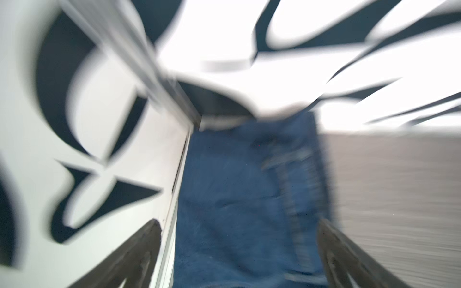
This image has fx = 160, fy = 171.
remaining fingertip advance to the denim skirt at (237, 186)? Round it. Spell it out. Answer: eleven centimetres
Please check if the fingers are aligned to the denim skirt at (237, 186) within 4 centimetres. Reply YES or NO. Answer: NO
